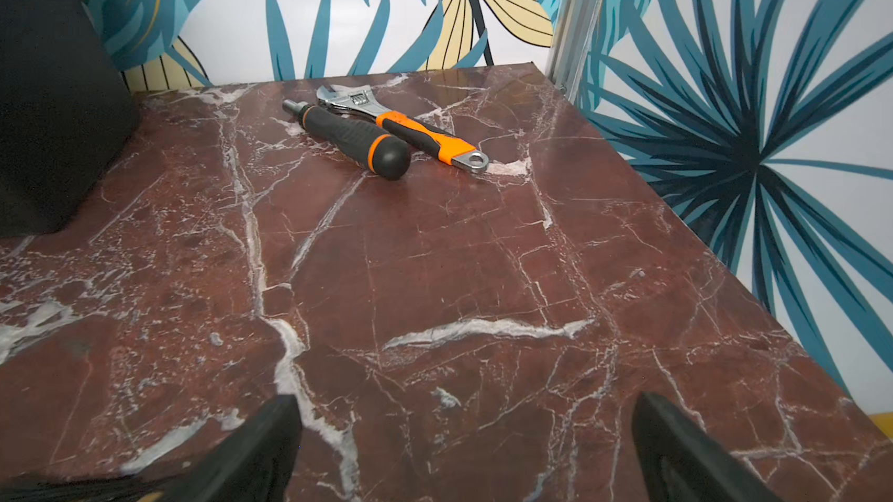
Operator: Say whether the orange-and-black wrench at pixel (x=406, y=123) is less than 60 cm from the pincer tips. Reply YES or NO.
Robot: YES.
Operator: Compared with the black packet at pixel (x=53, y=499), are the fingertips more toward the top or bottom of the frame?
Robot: Top.
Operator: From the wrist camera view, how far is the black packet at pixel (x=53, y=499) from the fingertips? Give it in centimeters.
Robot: 18.5 cm.
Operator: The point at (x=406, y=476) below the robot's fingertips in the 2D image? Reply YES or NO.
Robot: YES.
